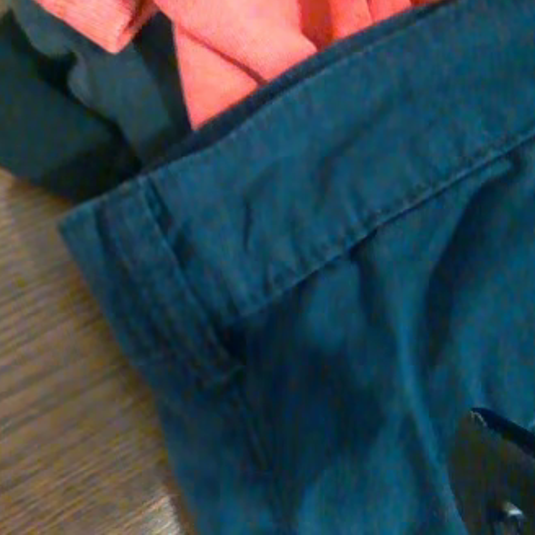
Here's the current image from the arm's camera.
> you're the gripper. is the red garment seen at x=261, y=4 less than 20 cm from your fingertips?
Yes
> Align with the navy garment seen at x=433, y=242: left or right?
Right, I think.
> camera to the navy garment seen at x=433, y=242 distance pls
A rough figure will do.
The camera is 12 cm from the navy garment seen at x=433, y=242.
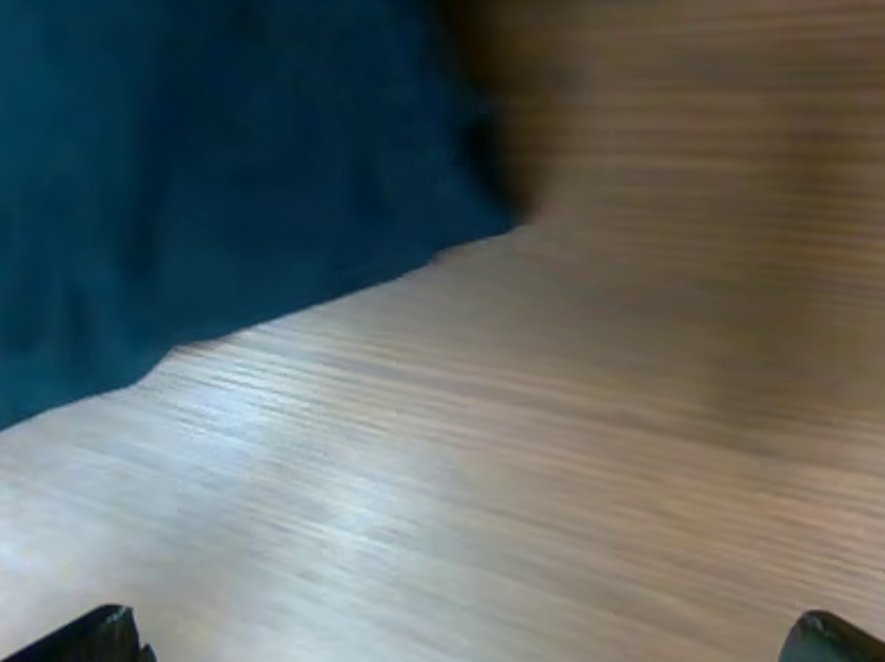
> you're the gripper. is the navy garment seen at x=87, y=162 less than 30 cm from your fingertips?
Yes
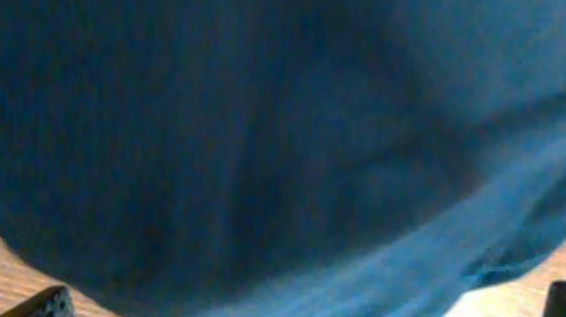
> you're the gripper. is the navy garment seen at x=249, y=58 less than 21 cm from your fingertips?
Yes
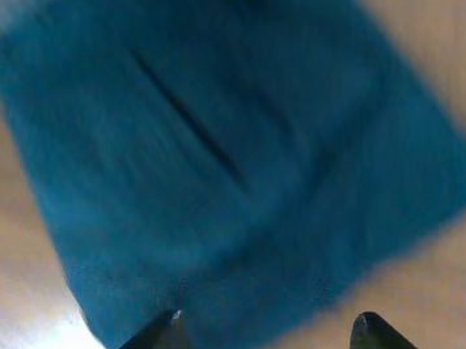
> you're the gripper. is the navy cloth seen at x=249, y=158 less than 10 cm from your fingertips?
No
